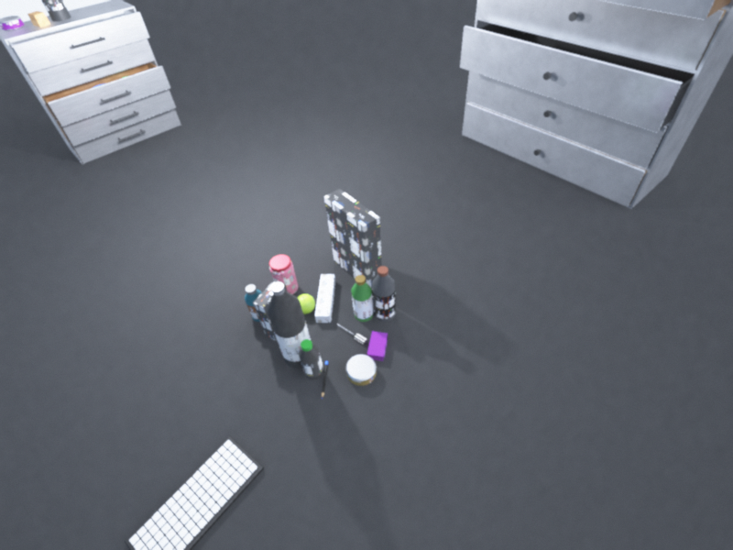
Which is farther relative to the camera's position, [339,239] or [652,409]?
[339,239]

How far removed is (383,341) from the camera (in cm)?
126.3

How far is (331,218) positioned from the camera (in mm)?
1370

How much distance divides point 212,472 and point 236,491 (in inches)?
3.24

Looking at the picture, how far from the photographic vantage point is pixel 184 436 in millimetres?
1125

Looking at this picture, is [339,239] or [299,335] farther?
[339,239]

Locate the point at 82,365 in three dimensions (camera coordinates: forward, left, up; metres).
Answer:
(1.296, 0.863, -0.274)

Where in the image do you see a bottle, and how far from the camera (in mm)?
[311,360], 1146 mm

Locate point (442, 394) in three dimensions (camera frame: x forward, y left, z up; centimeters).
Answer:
(116.5, -20.6, -32.6)

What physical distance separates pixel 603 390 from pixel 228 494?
993mm

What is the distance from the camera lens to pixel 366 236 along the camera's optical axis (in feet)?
4.115

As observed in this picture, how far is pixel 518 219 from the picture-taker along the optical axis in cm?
163.8

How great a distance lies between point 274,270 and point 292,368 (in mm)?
312

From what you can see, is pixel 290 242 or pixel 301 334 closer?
pixel 301 334

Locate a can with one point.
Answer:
[361, 369]

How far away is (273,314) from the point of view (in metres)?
1.077

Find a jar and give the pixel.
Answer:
(284,272)

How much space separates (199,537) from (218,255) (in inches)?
36.93

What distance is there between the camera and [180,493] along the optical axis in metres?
1.013

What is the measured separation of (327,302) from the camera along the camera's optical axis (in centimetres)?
136.2
